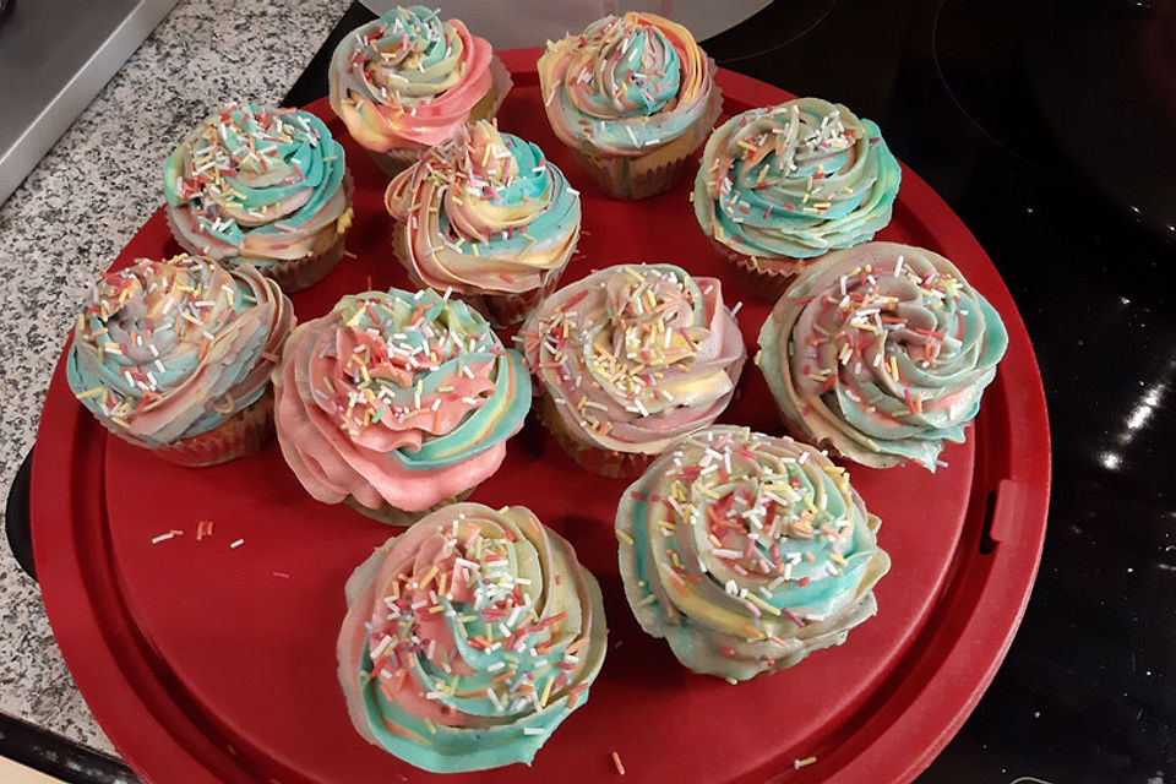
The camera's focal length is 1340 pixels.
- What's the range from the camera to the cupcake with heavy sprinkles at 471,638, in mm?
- 363 mm
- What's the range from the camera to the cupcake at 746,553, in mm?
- 362 mm
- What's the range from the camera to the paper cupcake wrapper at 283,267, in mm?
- 460 mm
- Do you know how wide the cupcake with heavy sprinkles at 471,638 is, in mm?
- 69 mm
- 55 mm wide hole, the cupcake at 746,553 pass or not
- no
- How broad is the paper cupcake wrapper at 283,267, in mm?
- 55 mm
